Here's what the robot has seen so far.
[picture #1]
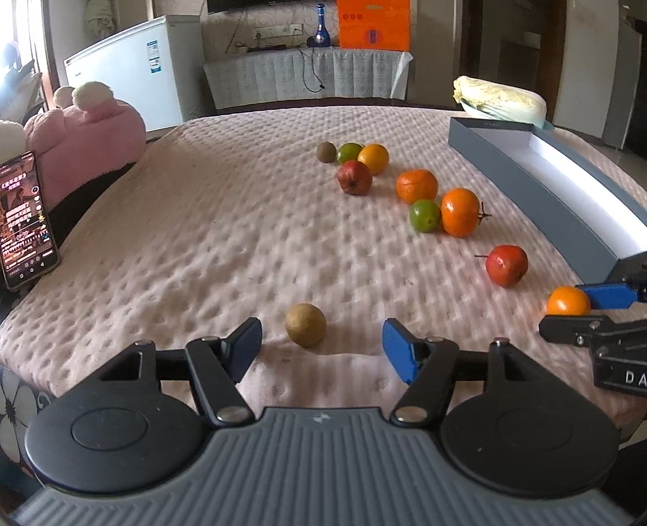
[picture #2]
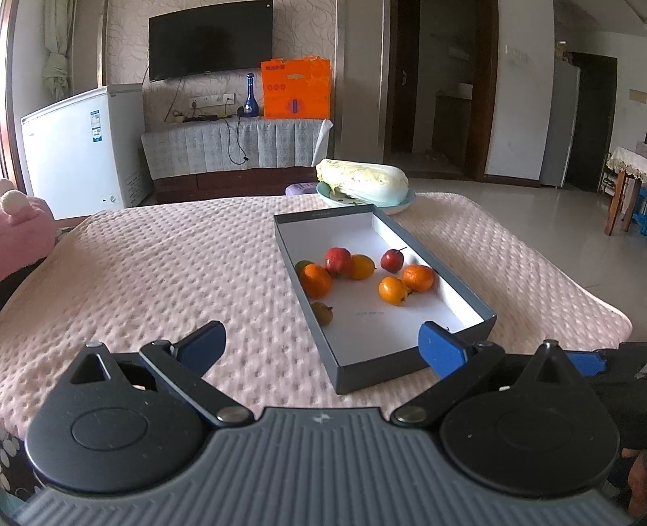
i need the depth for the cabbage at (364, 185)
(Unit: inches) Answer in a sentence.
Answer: The depth is 22.8 inches.
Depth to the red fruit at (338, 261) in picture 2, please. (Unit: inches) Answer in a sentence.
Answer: It's roughly 14.3 inches from the lens.
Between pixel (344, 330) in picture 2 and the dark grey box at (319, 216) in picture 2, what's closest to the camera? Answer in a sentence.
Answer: Pixel (344, 330) in picture 2 is the nearer one.
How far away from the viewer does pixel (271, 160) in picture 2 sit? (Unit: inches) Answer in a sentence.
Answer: It's about 71.3 inches away.
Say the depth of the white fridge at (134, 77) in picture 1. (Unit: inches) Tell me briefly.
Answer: Roughly 49.8 inches from the viewpoint.
